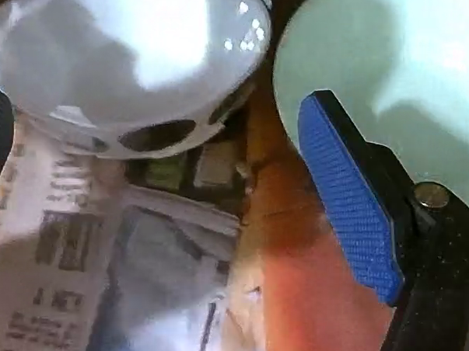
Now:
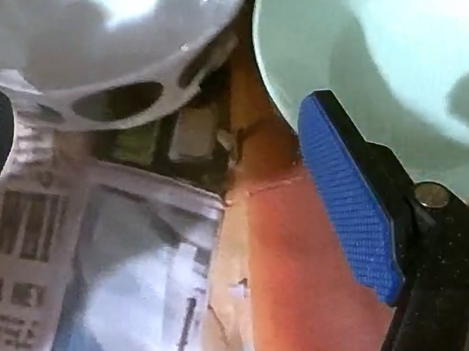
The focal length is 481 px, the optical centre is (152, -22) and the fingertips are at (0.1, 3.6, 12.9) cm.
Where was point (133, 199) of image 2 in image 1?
[162, 218]
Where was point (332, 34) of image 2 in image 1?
[342, 82]
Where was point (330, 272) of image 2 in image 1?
[334, 280]
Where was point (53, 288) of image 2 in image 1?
[89, 295]
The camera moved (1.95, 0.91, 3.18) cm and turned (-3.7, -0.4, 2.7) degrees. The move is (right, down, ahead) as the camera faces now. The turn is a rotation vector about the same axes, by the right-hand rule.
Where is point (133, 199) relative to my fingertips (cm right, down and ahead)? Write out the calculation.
Same point in image 1: (162, 218)
Lens distortion: too large to triangulate
Depth by eye ~ 18.9 cm
Right of the camera ~ -0.8 cm
Down from the camera ~ 9.4 cm
Offset = (right, down, depth) - fingertips = (-0.8, 9.4, 18.9) - (0.1, 3.6, 12.9) = (-0.9, 5.8, 6.0) cm
Between the fingers? no
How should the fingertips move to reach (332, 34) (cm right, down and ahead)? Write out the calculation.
Same point in image 1: (342, 82)
Lens distortion: too large to triangulate
Depth by eye ~ 20.3 cm
Right of the camera ~ 8.0 cm
Down from the camera ~ 2.5 cm
Offset = (right, down, depth) - fingertips = (8.0, 2.5, 20.3) - (0.1, 3.6, 12.9) = (7.9, -1.1, 7.4) cm
Between the fingers? no
